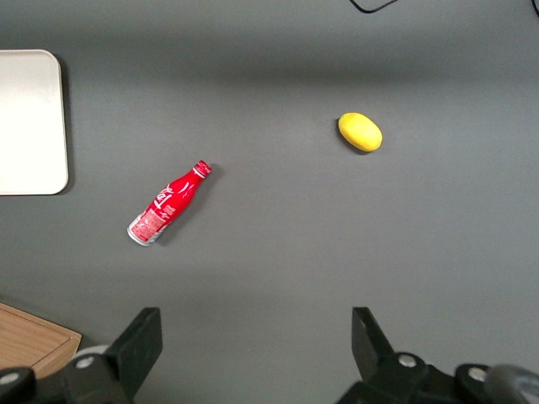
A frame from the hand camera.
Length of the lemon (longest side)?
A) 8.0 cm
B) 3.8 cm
A

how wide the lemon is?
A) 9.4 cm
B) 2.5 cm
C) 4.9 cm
C

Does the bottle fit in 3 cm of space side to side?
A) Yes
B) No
B

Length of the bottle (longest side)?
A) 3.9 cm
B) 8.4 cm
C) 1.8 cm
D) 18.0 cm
D

